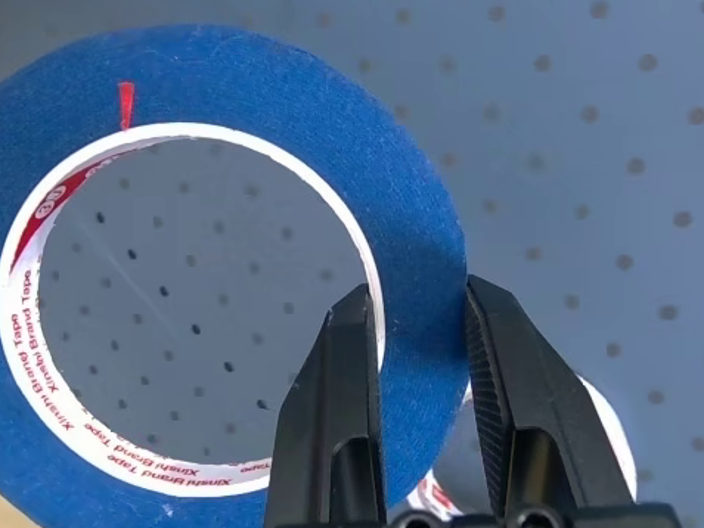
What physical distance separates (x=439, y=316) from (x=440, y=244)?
0.015 m

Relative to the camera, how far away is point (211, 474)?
0.135 metres

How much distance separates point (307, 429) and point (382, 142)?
0.204 ft

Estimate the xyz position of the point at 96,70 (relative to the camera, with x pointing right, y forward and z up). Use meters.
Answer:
(-0.052, 0.121, 0.039)

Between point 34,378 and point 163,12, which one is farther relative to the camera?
point 163,12

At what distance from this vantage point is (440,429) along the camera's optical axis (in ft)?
0.412

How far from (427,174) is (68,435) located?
98 mm

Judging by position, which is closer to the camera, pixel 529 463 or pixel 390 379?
pixel 529 463

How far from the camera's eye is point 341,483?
0.083 metres

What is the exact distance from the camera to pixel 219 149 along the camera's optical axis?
0.305 m

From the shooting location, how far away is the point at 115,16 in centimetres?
30.7

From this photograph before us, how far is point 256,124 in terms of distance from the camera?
4.75 inches

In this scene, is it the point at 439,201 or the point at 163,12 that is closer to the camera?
the point at 439,201

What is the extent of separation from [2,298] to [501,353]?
0.103m

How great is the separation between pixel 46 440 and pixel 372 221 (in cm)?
8.6

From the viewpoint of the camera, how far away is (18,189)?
0.123 meters

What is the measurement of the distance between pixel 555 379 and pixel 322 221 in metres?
0.216

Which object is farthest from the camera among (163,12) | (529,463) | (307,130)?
(163,12)

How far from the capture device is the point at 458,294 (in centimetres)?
12.3

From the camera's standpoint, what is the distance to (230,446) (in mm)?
351

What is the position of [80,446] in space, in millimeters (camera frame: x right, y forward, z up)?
(-60, 133, -41)

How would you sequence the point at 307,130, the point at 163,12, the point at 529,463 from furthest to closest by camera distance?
the point at 163,12
the point at 307,130
the point at 529,463

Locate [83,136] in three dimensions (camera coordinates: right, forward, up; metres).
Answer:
(-0.055, 0.123, 0.026)
